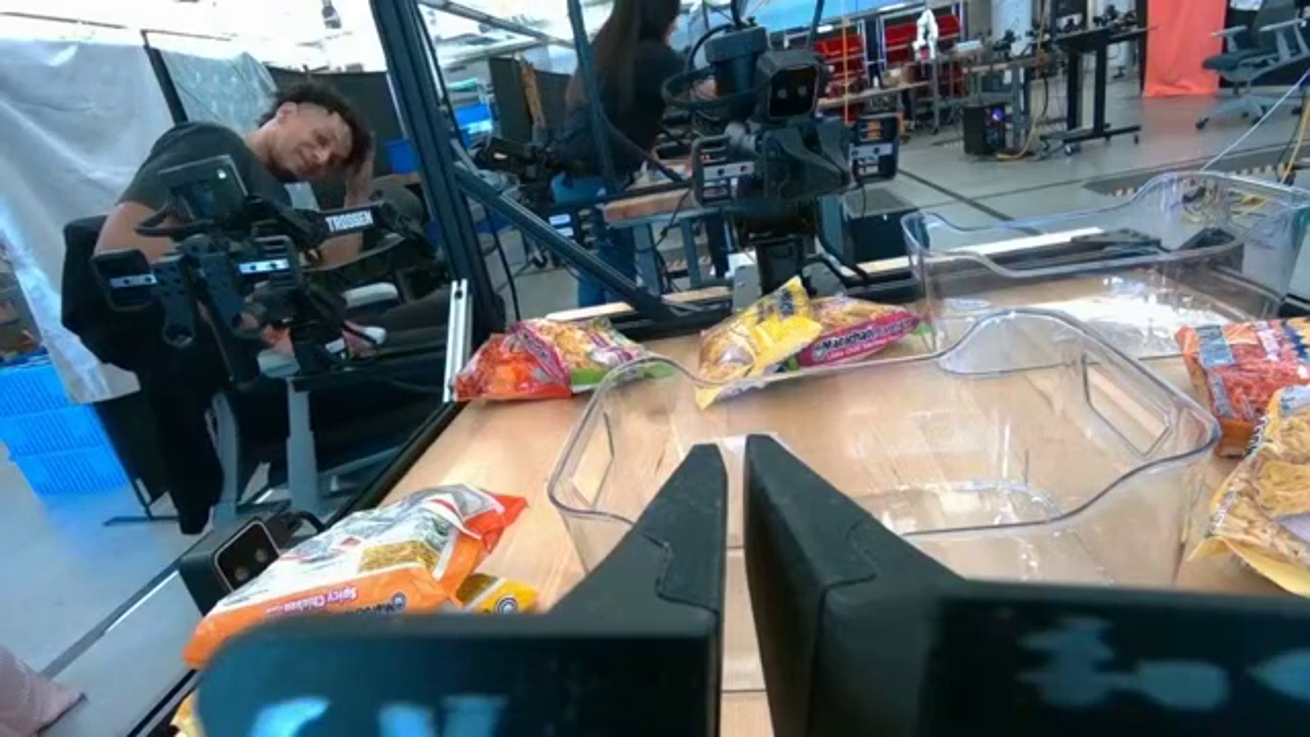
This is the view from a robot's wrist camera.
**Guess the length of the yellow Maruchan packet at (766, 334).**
10.9cm or so.

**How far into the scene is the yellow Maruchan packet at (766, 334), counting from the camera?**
Around 55.7cm.

